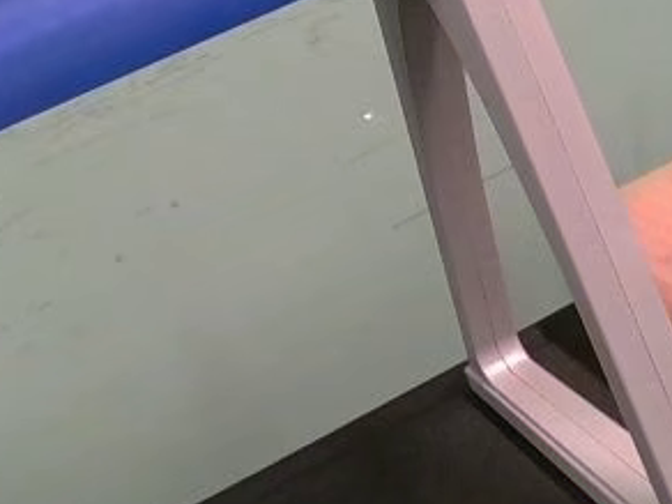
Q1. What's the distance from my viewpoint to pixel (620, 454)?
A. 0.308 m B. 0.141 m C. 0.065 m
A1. A. 0.308 m

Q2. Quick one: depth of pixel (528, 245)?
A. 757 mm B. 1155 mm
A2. A. 757 mm

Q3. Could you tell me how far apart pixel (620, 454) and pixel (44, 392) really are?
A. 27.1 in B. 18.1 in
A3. B. 18.1 in

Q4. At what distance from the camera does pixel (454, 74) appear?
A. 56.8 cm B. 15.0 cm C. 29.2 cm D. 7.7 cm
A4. C. 29.2 cm

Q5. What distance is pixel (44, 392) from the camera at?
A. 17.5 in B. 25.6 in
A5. B. 25.6 in

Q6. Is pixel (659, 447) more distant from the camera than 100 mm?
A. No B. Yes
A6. B. Yes

